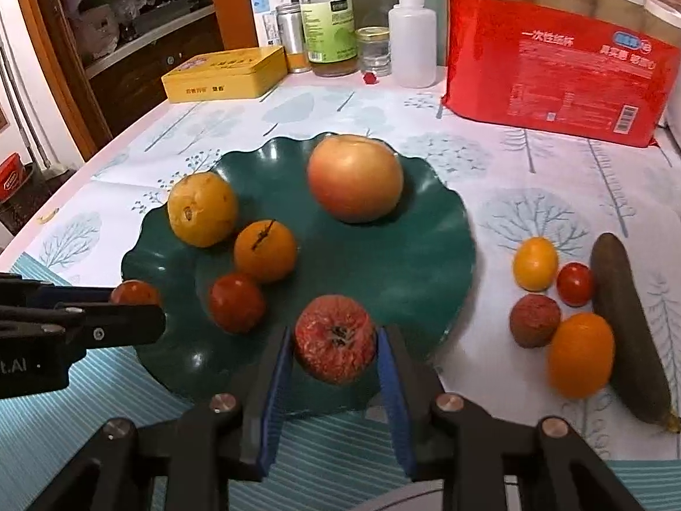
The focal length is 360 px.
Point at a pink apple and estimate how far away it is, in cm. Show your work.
Location: (355, 178)
Endpoints: (307, 178), (403, 178)
Size in pixels = 403 - 307 = 96 px
Real size ≈ 6.5 cm
Distance = focal length × real size / size in pixels = 360 × 6.5 / 96 = 24.4 cm
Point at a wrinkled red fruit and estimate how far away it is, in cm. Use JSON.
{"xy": [334, 338], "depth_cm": 11.5}
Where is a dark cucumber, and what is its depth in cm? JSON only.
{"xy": [630, 331], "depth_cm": 14.6}
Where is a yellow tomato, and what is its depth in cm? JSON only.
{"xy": [535, 262], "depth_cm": 19.4}
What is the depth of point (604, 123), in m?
0.304
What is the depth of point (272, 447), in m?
0.077
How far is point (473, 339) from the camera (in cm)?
19.3
